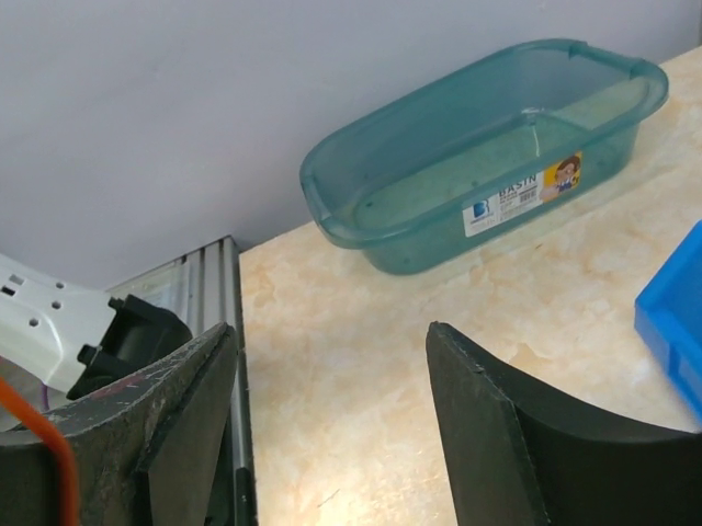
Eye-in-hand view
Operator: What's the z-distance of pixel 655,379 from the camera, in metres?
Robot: 0.335 m or so.
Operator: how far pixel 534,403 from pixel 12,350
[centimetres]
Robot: Around 35.0 cm.
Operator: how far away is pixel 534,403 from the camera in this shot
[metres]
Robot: The depth is 0.082 m.
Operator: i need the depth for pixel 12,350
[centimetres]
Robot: Estimated at 31.4 cm.
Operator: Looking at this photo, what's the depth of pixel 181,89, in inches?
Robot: About 21.8 in from the camera.
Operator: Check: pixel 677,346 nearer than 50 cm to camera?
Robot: yes
